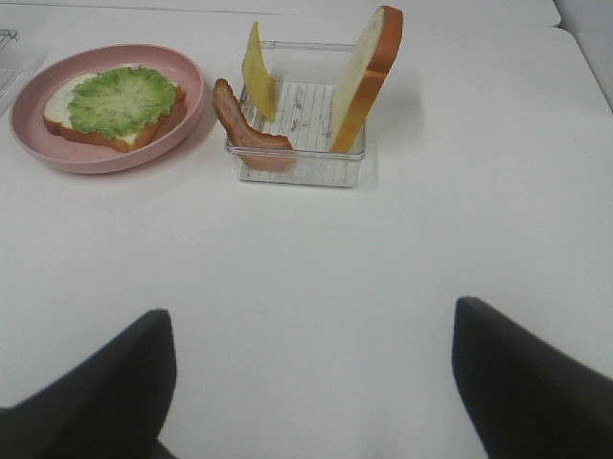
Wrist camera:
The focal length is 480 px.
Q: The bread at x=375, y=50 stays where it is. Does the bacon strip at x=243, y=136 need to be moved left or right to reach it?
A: Right
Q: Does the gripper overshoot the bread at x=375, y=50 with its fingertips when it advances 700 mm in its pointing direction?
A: Yes
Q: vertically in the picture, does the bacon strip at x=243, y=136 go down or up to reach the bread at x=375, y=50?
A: Up
